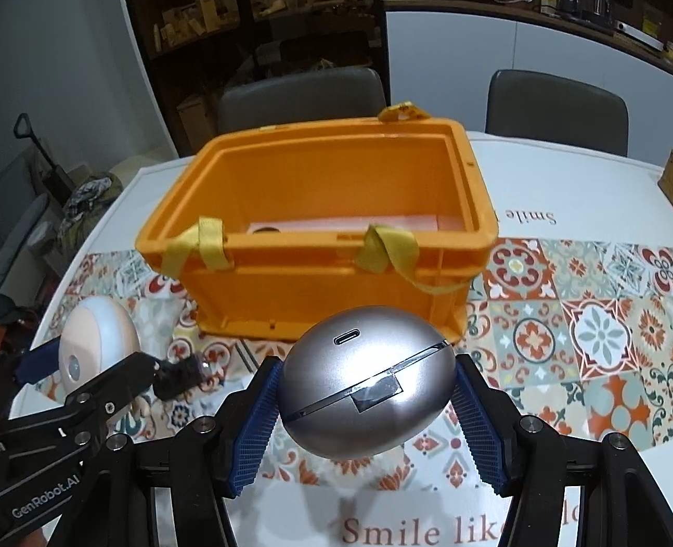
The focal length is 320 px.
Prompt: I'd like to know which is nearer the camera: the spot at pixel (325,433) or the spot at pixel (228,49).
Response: The spot at pixel (325,433) is closer.

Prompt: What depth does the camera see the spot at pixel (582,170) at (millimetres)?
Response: Its depth is about 453 mm.

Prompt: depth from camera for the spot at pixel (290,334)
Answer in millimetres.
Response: About 315 mm from the camera.

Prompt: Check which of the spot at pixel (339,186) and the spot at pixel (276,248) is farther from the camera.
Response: Looks like the spot at pixel (339,186).

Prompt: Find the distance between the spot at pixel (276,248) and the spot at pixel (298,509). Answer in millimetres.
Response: It comes to 218 mm.

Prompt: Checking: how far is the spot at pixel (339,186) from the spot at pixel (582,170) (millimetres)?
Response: My estimate is 473 mm.

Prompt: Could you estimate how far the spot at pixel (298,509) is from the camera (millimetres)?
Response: 220 mm.

